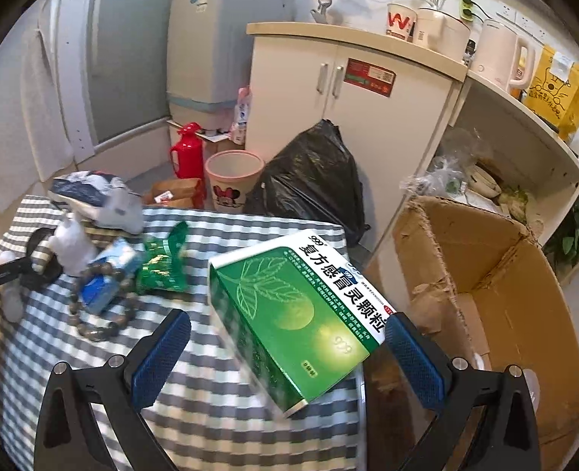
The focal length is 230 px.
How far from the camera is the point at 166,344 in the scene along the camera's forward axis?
7.9cm

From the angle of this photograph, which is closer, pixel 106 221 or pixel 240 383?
pixel 240 383

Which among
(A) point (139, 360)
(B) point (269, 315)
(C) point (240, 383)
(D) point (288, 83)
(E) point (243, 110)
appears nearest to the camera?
(A) point (139, 360)

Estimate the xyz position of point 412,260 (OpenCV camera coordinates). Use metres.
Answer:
(0.084, 0.016, 0.144)

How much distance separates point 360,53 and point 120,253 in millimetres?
699

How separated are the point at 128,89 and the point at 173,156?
0.516m

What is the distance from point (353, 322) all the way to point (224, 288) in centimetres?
7.1

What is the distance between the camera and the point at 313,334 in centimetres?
10.7

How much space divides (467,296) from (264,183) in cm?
64.5

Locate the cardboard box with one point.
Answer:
(497,293)

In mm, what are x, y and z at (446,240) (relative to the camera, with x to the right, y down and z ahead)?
(153, 4, 193)

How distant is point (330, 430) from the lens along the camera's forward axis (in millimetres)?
119

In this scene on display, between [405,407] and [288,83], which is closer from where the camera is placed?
[405,407]

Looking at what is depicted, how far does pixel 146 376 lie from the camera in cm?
6.1

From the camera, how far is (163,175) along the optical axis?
118.2 cm

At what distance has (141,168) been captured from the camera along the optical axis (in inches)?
45.57

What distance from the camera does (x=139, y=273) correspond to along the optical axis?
17.5 centimetres

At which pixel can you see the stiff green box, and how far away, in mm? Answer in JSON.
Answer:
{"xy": [300, 311], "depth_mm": 114}

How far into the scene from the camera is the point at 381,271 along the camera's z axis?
18.9 centimetres
